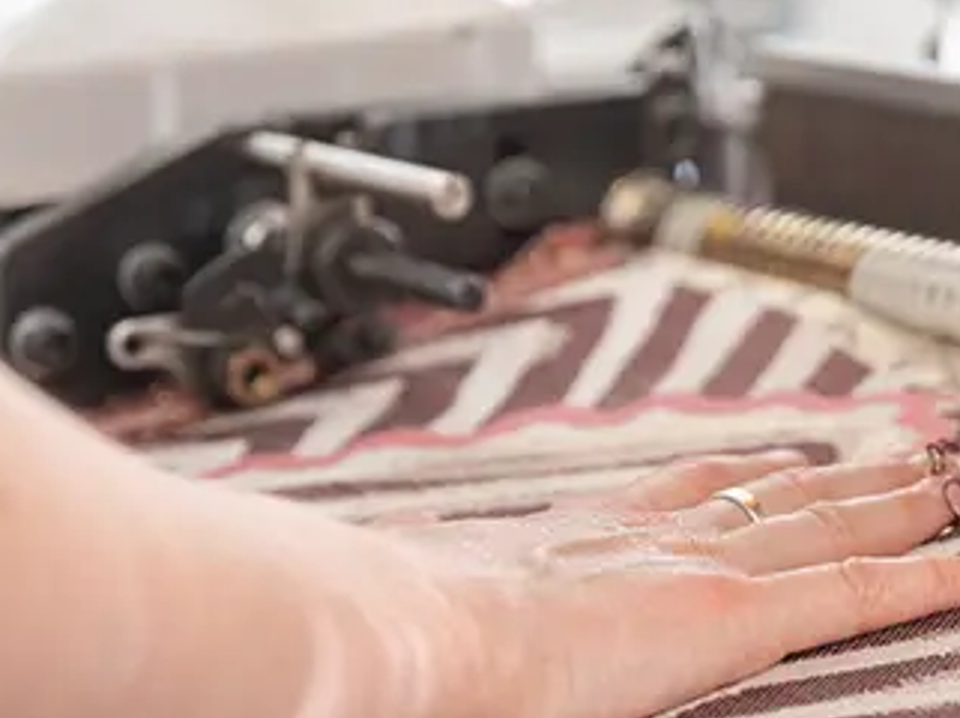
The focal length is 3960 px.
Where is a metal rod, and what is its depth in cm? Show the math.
Position in the image: (363, 172)
Edge pixels: (243, 142), (474, 198)
Size in the image = sqrt((474 - 243)**2 + (198 - 142)**2) = 238 px
Actual size ~ 8.2 cm
Distance = focal length * actual size / size in the image = 3960 * 8.2 / 238 = 136.4 cm
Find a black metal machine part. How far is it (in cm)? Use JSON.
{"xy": [267, 285], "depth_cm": 136.7}
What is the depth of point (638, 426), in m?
1.290
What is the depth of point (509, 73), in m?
1.539
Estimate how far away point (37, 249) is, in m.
1.347
